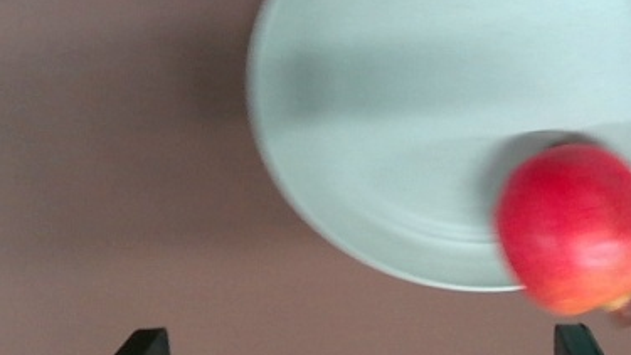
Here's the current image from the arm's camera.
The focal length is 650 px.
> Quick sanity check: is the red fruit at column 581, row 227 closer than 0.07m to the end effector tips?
No
